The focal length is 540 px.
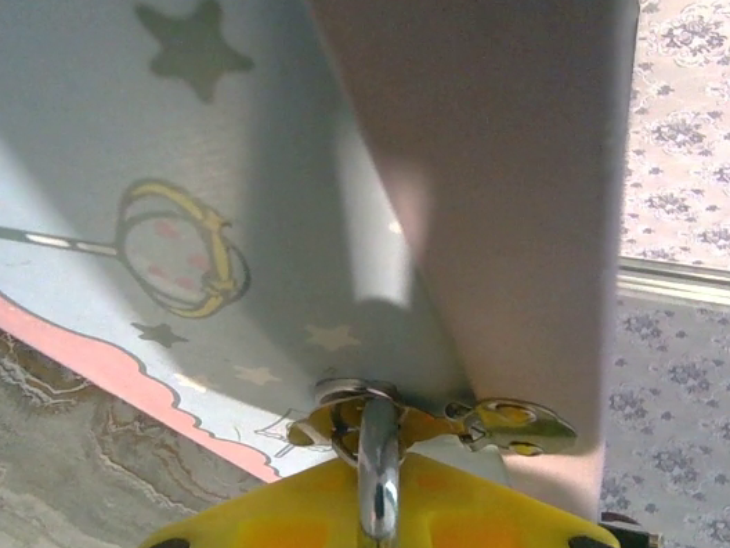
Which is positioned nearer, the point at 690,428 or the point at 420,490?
the point at 420,490

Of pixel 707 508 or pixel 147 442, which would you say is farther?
pixel 707 508

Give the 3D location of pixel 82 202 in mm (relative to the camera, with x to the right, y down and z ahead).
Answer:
(-33, -8, 62)

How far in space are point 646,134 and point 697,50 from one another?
110mm

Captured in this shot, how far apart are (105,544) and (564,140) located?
0.485ft

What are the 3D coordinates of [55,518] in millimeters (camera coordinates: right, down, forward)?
(-71, 56, 123)

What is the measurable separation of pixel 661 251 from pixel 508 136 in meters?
0.789

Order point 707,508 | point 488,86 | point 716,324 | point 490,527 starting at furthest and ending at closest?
point 716,324
point 707,508
point 490,527
point 488,86

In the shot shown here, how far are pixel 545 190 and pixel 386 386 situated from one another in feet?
0.137

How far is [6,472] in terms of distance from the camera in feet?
0.367

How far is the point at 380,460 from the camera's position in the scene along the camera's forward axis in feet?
0.222

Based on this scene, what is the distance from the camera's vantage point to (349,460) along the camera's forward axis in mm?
83

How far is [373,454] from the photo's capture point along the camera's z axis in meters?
0.068

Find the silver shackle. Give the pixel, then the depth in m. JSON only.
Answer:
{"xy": [379, 451], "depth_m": 0.068}

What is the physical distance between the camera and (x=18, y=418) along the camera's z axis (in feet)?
0.369

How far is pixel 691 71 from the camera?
500 mm

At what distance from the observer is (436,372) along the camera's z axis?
7.4 cm

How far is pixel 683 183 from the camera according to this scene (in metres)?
0.617
